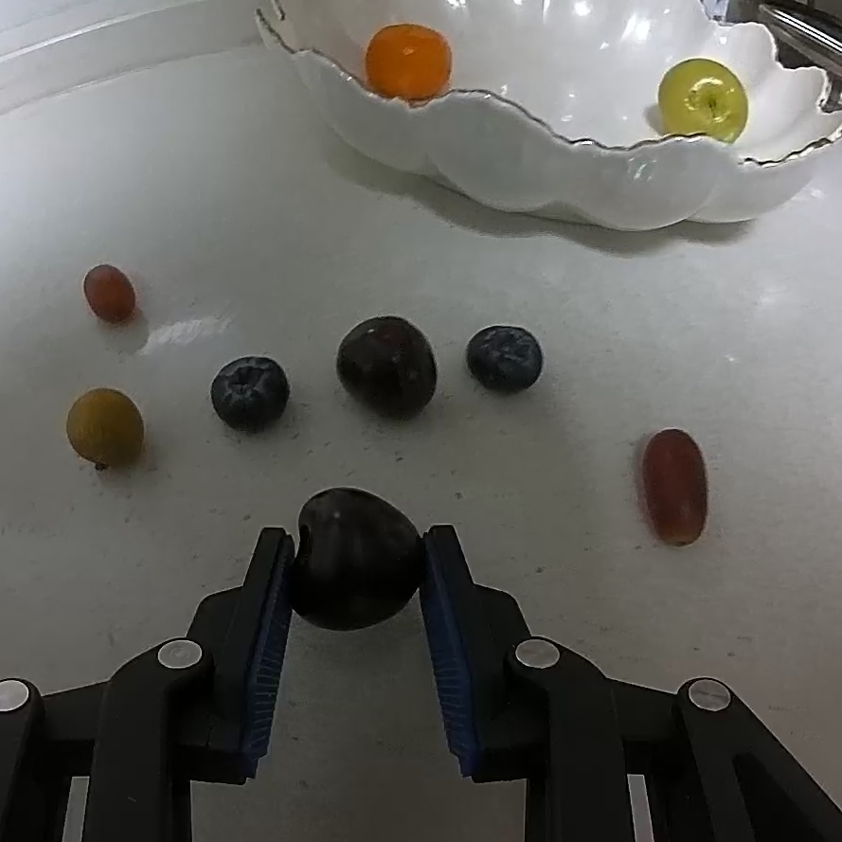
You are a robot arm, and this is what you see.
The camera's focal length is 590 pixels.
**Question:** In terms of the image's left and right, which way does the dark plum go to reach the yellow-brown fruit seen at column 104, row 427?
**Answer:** Left

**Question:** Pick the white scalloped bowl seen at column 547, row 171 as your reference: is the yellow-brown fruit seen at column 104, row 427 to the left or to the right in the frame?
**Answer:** Left

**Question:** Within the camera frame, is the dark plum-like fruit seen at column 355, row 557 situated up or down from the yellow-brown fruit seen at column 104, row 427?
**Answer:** Down

